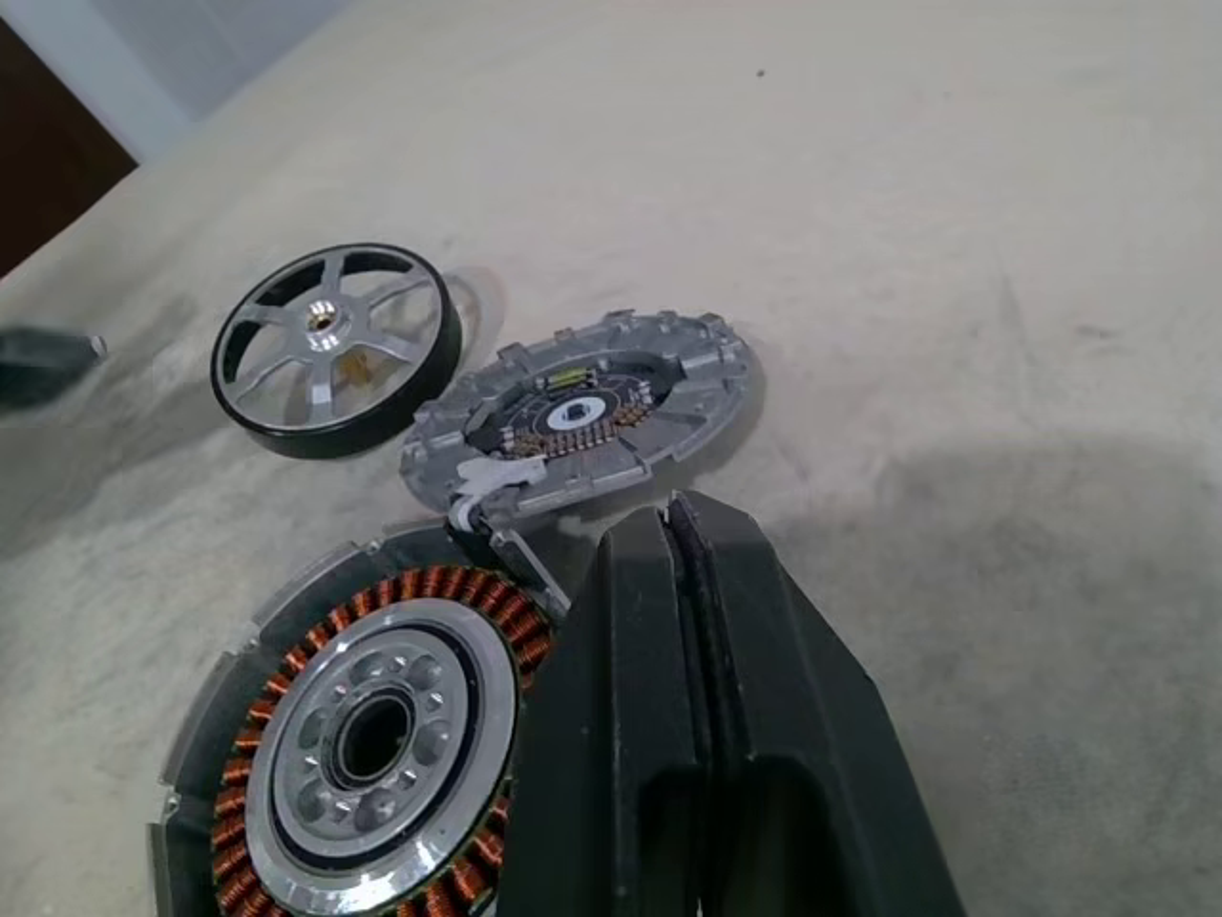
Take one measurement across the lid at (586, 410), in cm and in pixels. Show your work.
True size ≈ 8.6 cm
Edges: (401, 470), (748, 358)
Apparent size = √((748 - 401)² + (470 - 358)²) = 365 px
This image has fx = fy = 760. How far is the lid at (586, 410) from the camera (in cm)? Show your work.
Depth = focal length · true size / apparent size = 760 · 8.6 / 365 = 17.9 cm
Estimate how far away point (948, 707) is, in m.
0.123
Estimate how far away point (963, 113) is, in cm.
21.5
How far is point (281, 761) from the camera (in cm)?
14.2
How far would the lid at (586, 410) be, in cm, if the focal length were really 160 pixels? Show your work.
Depth = focal length · true size / apparent size = 160 · 8.6 / 365 = 3.8 cm
